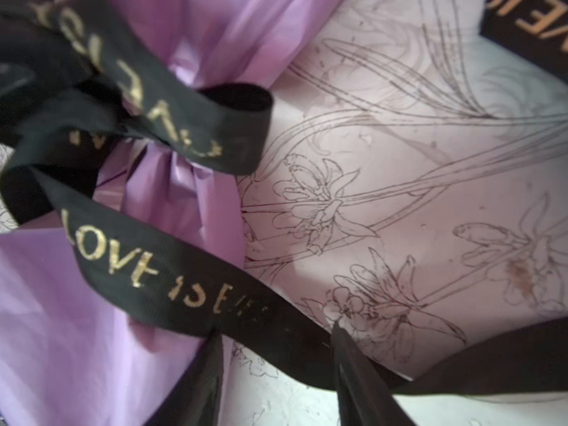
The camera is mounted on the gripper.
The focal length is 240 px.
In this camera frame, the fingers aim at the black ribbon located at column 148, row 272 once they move up.
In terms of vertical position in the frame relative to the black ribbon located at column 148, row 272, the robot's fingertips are further down.
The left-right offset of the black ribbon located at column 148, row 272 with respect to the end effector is 39 mm left.
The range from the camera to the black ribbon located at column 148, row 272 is 74 mm.
